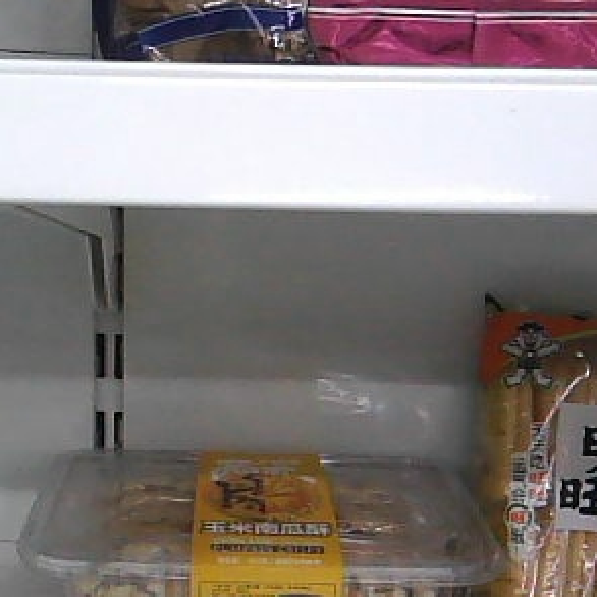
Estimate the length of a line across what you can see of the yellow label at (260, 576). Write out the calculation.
Real size ≈ 7.1 cm
Edge pixels: (192, 576), (343, 576)
Apparent size = 343 - 192 = 151 px
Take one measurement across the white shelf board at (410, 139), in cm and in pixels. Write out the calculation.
Real size ≈ 3.0 cm
Edge pixels: (409, 211), (411, 70)
Apparent size = sqrt((411 - 409)^2 + (211 - 70)^2) = 141 px
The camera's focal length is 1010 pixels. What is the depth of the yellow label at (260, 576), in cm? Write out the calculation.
Distance from the camera = focal length * real size / apparent size = 1010 * 7.1 / 151 = 47.5 cm
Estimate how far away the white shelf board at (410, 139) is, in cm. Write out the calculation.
Distance from the camera = focal length * real size / apparent size = 1010 * 3.0 / 141 = 21.5 cm
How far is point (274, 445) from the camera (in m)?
0.617
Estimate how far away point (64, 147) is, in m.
0.219
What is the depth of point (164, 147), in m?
0.219
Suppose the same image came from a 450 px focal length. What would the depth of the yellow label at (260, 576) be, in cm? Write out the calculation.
Distance from the camera = focal length * real size / apparent size = 450 * 7.1 / 151 = 21.2 cm
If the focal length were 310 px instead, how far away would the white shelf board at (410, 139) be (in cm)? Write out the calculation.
Distance from the camera = focal length * real size / apparent size = 310 * 3.0 / 141 = 6.6 cm
